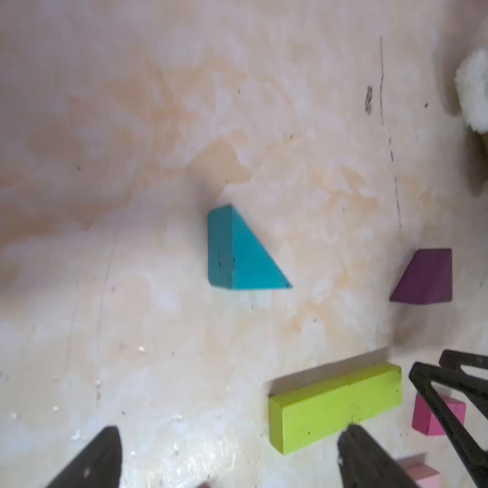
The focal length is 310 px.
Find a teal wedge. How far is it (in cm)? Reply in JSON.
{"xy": [238, 255], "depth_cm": 15.5}
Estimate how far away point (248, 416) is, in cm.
19.5
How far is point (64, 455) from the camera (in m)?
0.147
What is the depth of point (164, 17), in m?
0.163
